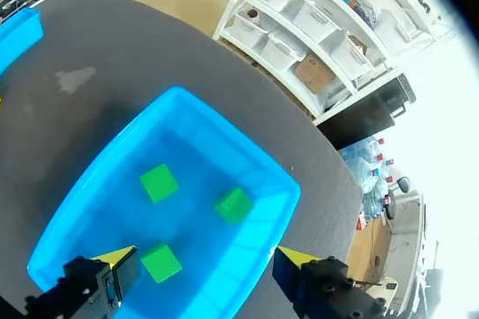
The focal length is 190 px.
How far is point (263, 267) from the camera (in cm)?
14.9
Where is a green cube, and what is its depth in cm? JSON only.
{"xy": [158, 181], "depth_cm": 17.4}
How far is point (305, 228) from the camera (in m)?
0.259
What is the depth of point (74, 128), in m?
0.186
